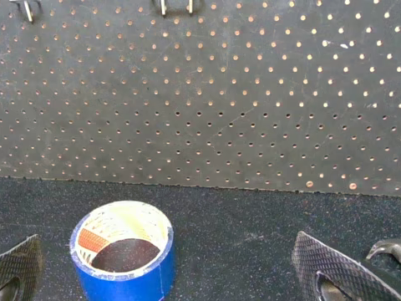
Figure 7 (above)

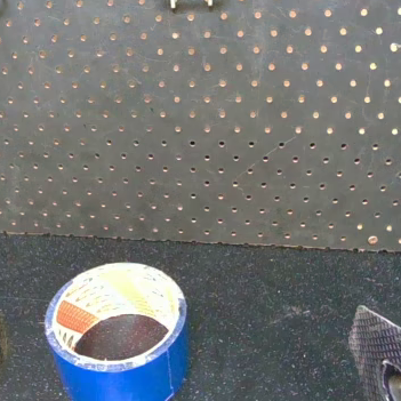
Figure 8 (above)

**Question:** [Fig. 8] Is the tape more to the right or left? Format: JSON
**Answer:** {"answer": "left"}

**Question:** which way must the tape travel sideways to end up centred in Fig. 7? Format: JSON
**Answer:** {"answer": "right"}

